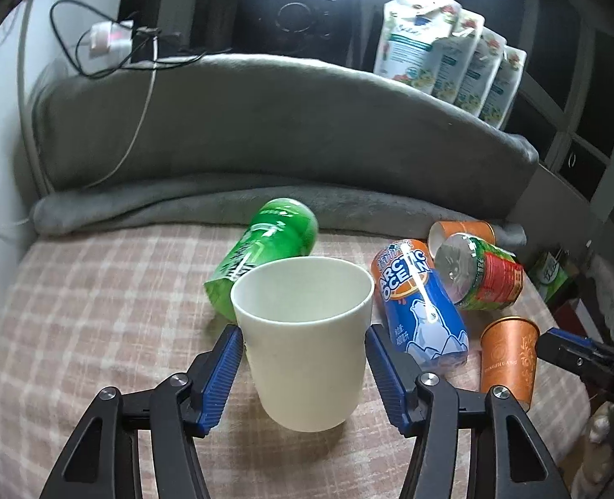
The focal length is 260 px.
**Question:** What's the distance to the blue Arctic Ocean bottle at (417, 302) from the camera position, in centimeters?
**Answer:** 18.9 centimeters

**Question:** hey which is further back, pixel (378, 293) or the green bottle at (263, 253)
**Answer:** pixel (378, 293)

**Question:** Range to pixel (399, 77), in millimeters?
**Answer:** 339 millimeters

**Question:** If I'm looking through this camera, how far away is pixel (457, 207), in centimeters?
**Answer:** 37.7 centimeters

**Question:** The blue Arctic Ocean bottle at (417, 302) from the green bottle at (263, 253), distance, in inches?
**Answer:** 5.0 inches

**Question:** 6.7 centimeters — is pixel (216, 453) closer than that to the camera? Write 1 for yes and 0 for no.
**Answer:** 0

